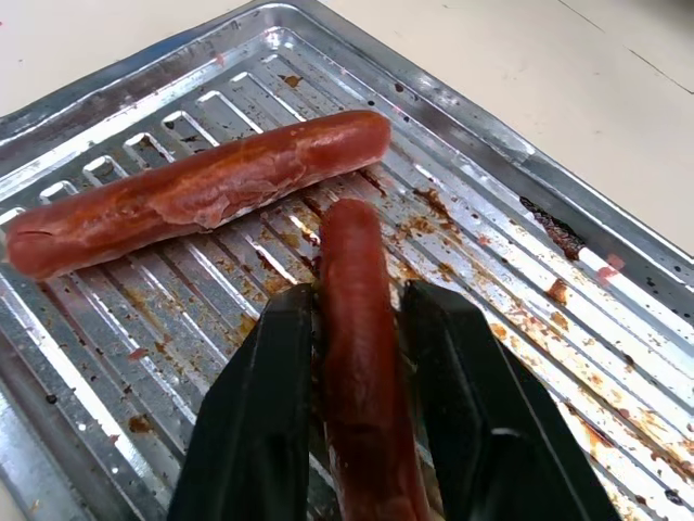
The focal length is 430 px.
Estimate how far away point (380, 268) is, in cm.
9.7
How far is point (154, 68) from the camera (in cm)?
13.6
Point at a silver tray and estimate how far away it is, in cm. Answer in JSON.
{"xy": [564, 348], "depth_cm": 11.1}
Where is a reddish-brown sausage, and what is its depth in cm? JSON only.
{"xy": [352, 271], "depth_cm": 9.4}
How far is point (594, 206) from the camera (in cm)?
12.6
